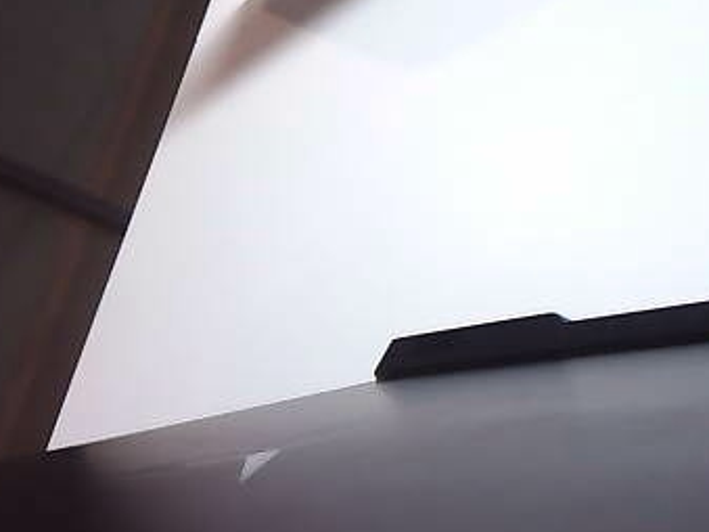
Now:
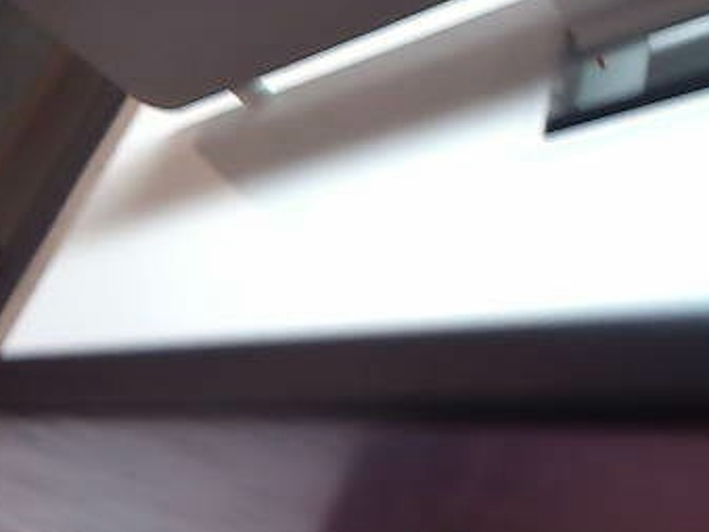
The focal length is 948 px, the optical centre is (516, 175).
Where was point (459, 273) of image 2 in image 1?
[519, 19]
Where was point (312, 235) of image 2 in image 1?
[380, 39]
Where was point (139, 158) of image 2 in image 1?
[217, 33]
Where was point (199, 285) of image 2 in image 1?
[287, 117]
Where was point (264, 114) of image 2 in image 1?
out of view
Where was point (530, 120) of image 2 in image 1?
out of view
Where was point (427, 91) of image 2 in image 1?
out of view
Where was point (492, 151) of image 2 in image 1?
out of view
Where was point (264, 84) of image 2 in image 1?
out of view
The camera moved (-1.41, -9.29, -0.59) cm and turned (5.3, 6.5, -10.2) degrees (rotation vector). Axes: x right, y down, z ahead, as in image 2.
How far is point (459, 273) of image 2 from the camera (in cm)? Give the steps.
Match in image 1: (519, 19)
Lens distortion: small
Without the rotation = (519, 19) rotated by (-5.3, -6.5, 10.2) degrees = (432, 101)
Shift in y = 101 - 273 = -172 px
Pixels from centre = 101 - 175 = -74 px
Depth = (focal length * move down - pixels from centre * move ahead) / shift = (948 * (-9.29) - (-74) * (-0.59)) / (-172) = (-8806.92 - 43.66) / (-172) = -8850.58 / (-172) = 51.5 cm
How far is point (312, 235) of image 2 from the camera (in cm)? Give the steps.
Match in image 1: (380, 39)
Lens distortion: small
Without the rotation = (380, 39) rotated by (-5.3, -6.5, 10.2) degrees = (289, 94)
Shift in y = 94 - 235 = -141 px
Pixels from centre = 94 - 175 = -81 px
Depth = (focal length * move down - pixels from centre * move ahead) / shift = (948 * (-9.29) - (-81) * (-0.59)) / (-141) = (-8806.92 - 47.79) / (-141) = -8854.71 / (-141) = 62.8 cm
